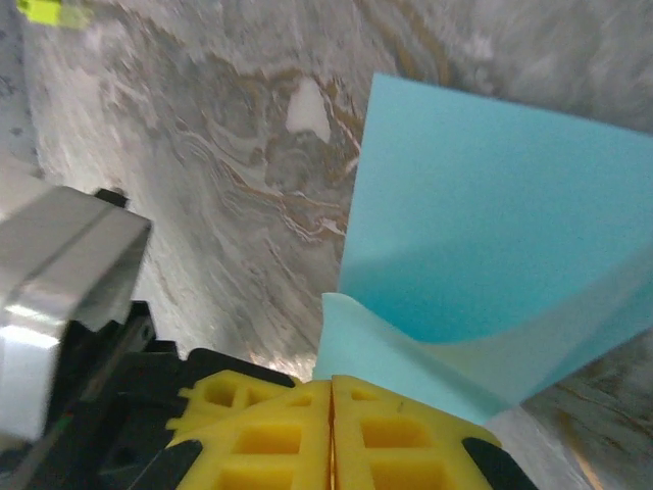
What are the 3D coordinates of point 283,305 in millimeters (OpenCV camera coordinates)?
(-18, 24, 156)

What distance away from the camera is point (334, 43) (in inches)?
4.45

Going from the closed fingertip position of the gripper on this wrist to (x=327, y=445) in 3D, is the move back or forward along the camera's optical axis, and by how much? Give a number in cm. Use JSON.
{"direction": "back", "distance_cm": 3.1}

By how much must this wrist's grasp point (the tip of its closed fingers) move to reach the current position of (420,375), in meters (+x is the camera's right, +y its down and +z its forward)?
(0.024, 0.000, 0.016)

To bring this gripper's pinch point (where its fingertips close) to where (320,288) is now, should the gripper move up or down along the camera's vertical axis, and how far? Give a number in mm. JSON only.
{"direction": "up", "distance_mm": 21}

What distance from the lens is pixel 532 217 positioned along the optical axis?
0.081 metres

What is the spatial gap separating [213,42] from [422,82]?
103 mm

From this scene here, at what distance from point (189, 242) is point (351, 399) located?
0.158 meters

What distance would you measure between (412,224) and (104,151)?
0.906 ft

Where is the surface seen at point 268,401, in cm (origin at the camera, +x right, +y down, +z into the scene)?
(-1.2, 3.1, 7.9)

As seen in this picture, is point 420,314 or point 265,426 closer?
point 265,426

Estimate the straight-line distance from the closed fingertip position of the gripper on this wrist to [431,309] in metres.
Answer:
0.034

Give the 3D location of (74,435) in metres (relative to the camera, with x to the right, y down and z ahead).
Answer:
(-0.070, 0.052, 0.109)

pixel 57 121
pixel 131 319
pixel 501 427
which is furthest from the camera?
pixel 57 121

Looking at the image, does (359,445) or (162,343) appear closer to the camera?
(359,445)

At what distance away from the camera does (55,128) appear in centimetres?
40.4

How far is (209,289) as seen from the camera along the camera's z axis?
0.669ft

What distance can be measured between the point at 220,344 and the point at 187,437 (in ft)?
0.474

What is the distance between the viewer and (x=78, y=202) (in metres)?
0.092

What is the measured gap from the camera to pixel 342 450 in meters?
0.061

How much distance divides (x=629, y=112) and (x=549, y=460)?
0.245ft

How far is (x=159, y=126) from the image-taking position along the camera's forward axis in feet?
0.698

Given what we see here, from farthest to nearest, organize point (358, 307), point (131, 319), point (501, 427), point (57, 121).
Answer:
point (57, 121) > point (131, 319) > point (358, 307) > point (501, 427)

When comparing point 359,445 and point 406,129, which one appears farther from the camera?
point 406,129

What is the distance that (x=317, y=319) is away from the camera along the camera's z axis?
5.60 inches

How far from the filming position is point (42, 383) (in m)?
0.085

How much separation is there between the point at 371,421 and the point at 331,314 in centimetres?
6.3
